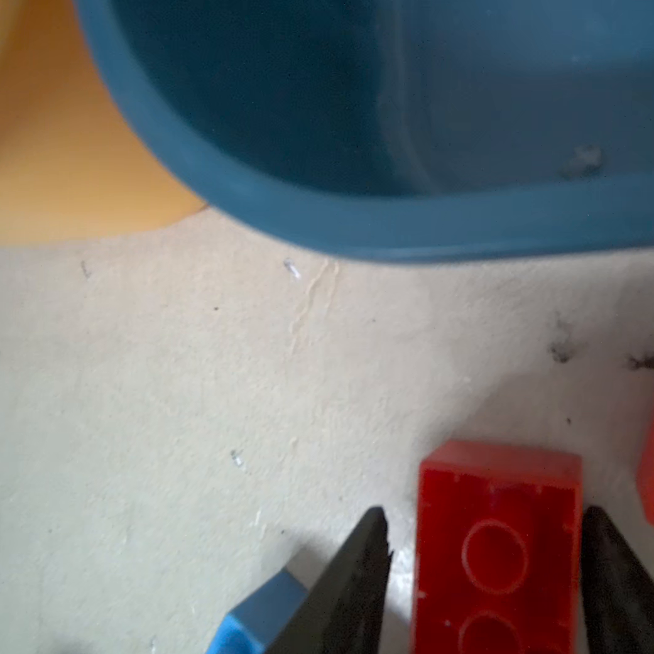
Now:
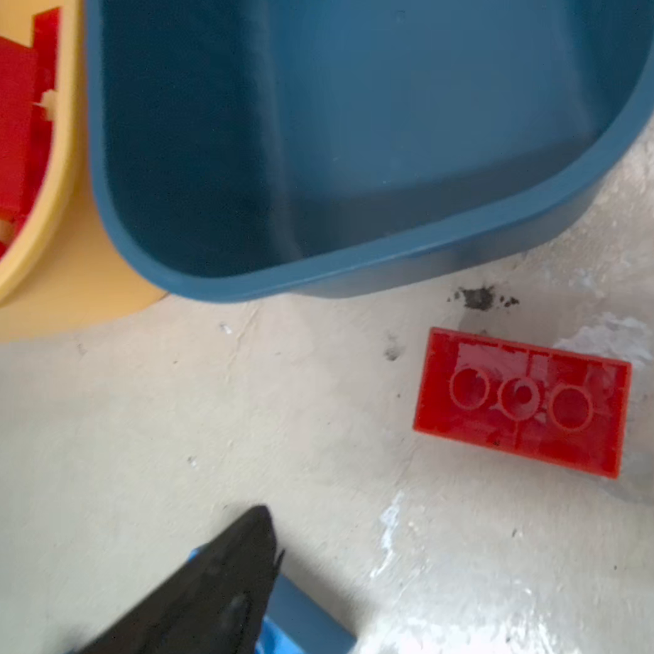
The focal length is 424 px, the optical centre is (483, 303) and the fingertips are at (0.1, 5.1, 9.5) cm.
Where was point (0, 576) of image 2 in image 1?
out of view
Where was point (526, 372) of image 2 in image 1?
out of view
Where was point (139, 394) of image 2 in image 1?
[164, 346]
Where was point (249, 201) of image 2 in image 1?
[353, 65]
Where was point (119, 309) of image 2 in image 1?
[139, 219]
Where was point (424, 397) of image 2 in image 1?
out of view
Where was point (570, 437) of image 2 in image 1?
out of view
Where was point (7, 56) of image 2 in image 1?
out of view
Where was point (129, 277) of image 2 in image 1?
[147, 168]
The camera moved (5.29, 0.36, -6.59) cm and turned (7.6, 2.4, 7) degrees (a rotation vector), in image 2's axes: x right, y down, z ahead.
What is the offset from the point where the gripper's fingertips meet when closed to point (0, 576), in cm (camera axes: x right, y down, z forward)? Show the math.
Match in image 1: out of view, so can't triangulate
Depth: about 18.9 cm
Right of the camera: about -21.6 cm
Down from the camera: about 11.4 cm
From the fingertips = (right, down, depth) - fingertips = (-21.6, 11.4, 18.9) - (0.1, 5.1, 9.5) = (-21.7, 6.3, 9.4) cm
If I closed now, would that point be between the fingertips? no
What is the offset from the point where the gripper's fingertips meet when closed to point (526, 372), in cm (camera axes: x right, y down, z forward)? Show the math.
Match in image 1: out of view, so can't triangulate
Depth: about 13.8 cm
Right of the camera = (x - centre x) * depth / focal length = (526 - 483) * 13.8 / 424 = 1.4 cm
Down from the camera = (y - centre y) * depth / focal length = (372 - 303) * 13.8 / 424 = 2.2 cm
From the fingertips = (right, down, depth) - fingertips = (1.4, 2.2, 13.8) - (0.1, 5.1, 9.5) = (1.3, -2.9, 4.3) cm
If I closed now, would that point be between the fingertips? no
